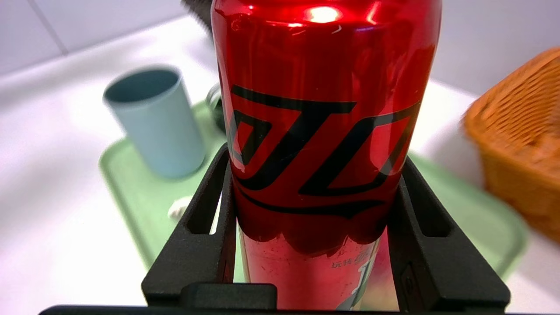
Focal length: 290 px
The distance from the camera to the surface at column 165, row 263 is 3.1 in.
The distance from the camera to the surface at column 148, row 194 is 12.3 in.
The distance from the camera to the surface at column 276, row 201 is 3.7 in.
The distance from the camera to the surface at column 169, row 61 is 22.7 in.
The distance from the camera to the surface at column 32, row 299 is 9.4 in.
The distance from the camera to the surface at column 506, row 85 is 10.3 in.
